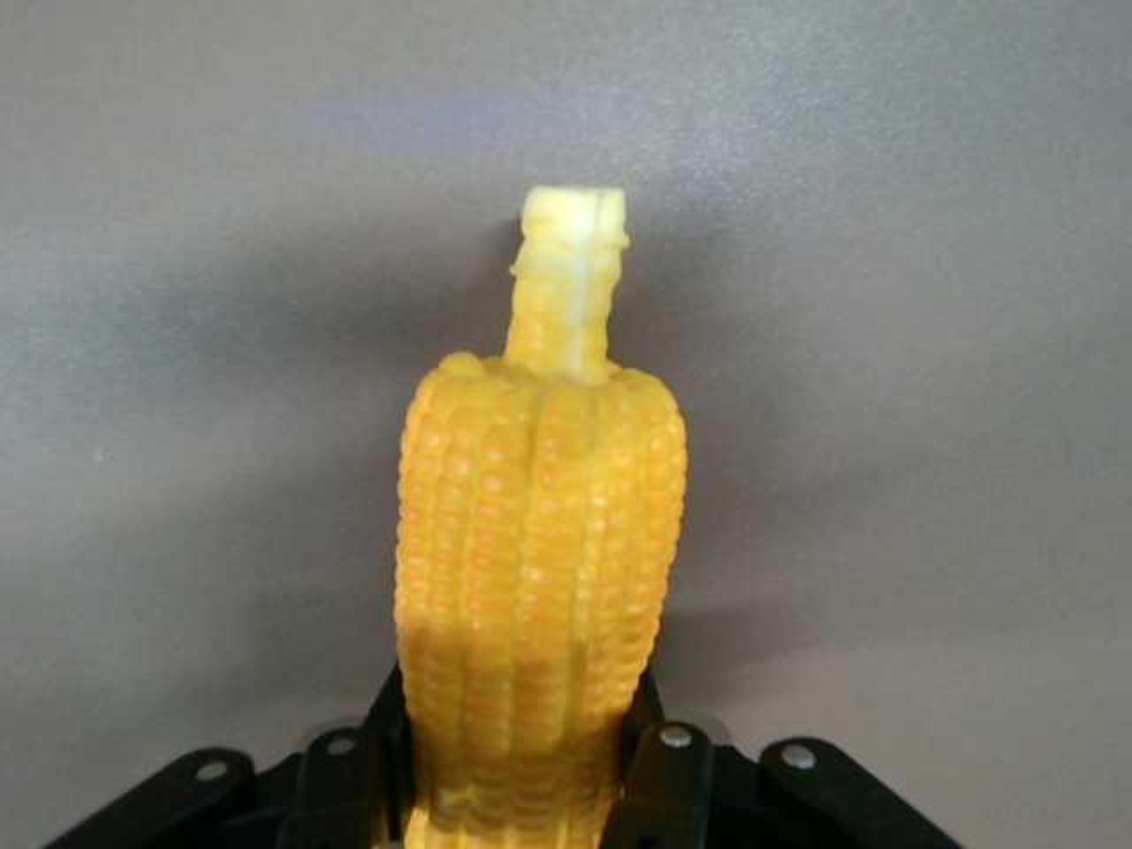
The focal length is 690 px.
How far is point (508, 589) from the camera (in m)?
0.11
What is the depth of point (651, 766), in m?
0.11
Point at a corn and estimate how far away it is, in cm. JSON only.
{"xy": [540, 487], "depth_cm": 10.4}
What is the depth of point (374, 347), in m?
0.14
